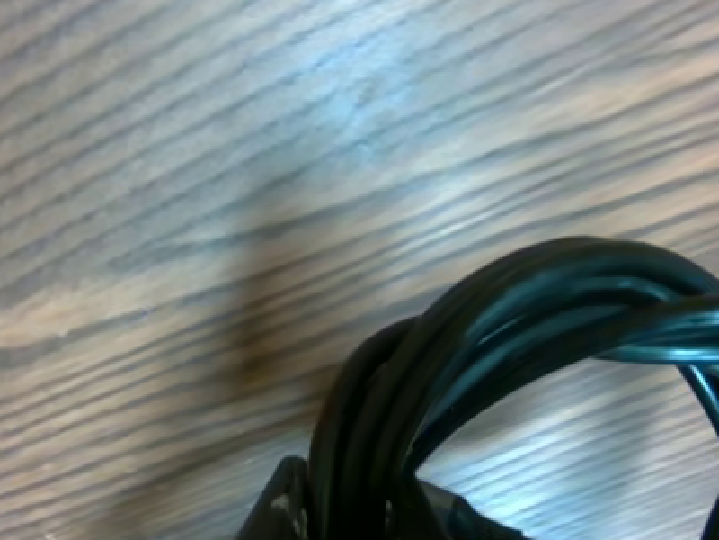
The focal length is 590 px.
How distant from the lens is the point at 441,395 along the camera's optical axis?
0.094 meters

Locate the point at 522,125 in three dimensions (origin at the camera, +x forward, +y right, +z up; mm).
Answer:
(157, 44, 39)

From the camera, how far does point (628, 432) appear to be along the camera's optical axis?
168 mm

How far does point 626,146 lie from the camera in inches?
6.28

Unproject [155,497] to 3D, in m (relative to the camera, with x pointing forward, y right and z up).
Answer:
(0.162, -0.058, -0.064)

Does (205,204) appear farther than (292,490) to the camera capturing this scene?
Yes

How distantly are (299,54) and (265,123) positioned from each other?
0.020 m

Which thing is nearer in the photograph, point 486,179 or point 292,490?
point 292,490

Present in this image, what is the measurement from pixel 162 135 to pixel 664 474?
17.1cm

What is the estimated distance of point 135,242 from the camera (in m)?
0.155

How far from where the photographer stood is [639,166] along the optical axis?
6.31 inches

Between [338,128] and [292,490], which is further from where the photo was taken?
[338,128]

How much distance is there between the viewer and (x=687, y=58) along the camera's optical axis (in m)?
0.158

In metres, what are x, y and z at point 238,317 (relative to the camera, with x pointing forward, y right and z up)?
(0.158, -0.033, -0.013)

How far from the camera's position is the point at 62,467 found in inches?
6.30

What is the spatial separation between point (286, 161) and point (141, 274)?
4.9cm

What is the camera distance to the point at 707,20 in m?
0.157

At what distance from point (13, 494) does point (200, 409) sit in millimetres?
58

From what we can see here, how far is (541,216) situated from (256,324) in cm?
8.3

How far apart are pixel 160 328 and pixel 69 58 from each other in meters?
0.073

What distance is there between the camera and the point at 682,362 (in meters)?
0.104
